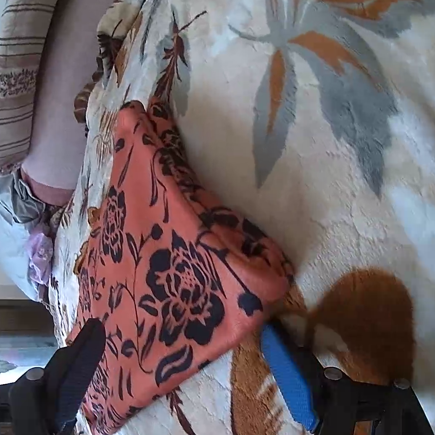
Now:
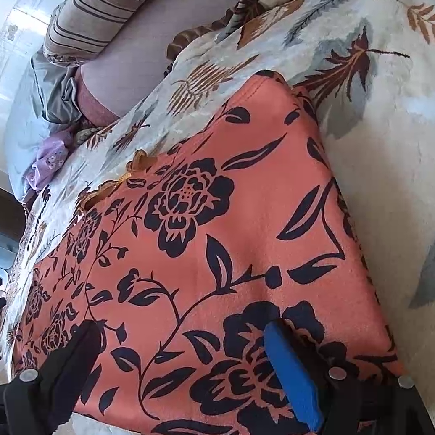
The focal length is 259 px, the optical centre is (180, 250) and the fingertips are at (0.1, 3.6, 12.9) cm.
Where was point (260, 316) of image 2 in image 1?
[163, 260]
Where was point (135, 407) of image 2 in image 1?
[139, 373]
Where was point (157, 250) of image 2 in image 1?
[114, 264]
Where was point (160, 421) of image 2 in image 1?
[154, 372]
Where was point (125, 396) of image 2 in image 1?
[134, 371]
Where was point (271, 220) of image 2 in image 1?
[141, 198]
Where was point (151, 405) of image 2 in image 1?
[146, 365]
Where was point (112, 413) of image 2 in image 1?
[135, 390]
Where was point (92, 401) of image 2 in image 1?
[125, 393]
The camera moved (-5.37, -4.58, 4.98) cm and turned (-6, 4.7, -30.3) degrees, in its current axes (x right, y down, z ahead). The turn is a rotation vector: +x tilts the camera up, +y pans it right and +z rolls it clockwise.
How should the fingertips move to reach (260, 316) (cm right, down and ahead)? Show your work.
In image 1: (163, 260)
Lens distortion: small
With the camera's turn undone = (163, 260) rotated by (6, -4.7, 30.3) degrees = (147, 218)
Parallax in x = 147 - 260 = -113 px
Pixels from centre = 147 - 180 = -33 px
Depth = (focal length * move right - pixels from centre * move ahead) / parallax = (259 * (-5.37) - (-33) * 4.98) / (-113) = (-1390.83 - (-164.34)) / (-113) = -1226.49 / (-113) = 10.9 cm
Right of the camera ≈ 3.6 cm
Down from the camera ≈ 2.9 cm
From the fingertips = (right, down, depth) - fingertips = (3.6, 2.9, 10.9) - (0.1, 3.6, 12.9) = (3.5, -0.7, -2.0) cm
Between the fingers? maybe
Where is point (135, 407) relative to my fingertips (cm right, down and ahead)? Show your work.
In image 1: (139, 373)
Lens distortion: too large to triangulate
Estimated depth ≈ 12.3 cm
Right of the camera ≈ -2.5 cm
Down from the camera ≈ 8.7 cm
From the fingertips = (right, down, depth) - fingertips = (-2.5, 8.7, 12.3) - (0.1, 3.6, 12.9) = (-2.6, 5.1, -0.6) cm
Between the fingers? no
